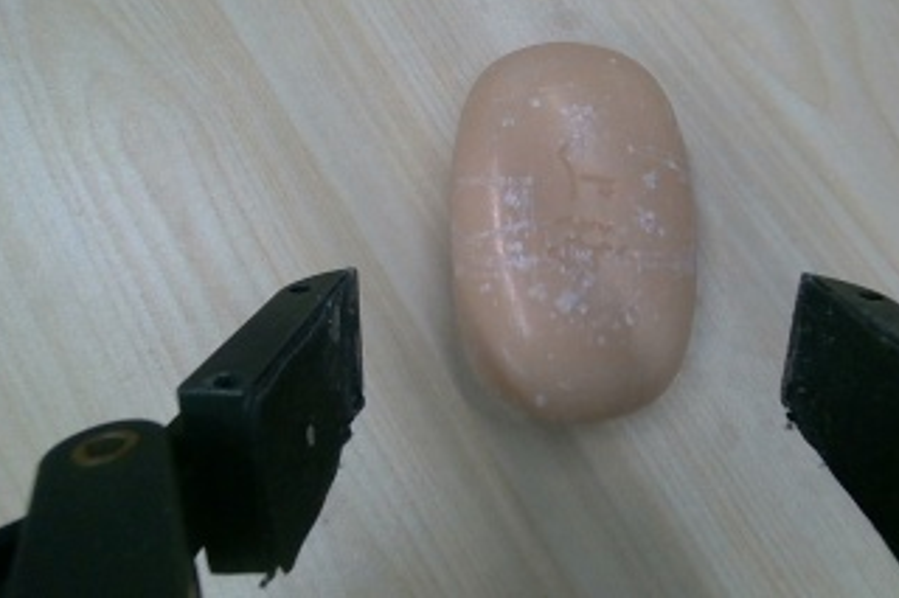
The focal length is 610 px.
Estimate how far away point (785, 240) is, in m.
0.170
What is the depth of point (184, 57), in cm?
16.1
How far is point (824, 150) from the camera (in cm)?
17.5
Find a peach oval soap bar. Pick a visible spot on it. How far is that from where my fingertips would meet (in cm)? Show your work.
Where the fingertips would meet: pixel (561, 296), depth ≈ 11.2 cm
Peach oval soap bar: pixel (571, 226), depth ≈ 13.5 cm
Ahead = object depth - fingertip depth = 13.5 - 11.2 = 2.3 cm
Right of the fingertips ≈ 0.4 cm
Down from the fingertips ≈ -1.4 cm
Distance = sqrt(ahead^2 + right^2 + down^2) = sqrt(2.3^2 + 0.4^2 + (-1.4)^2) = 2.7 cm
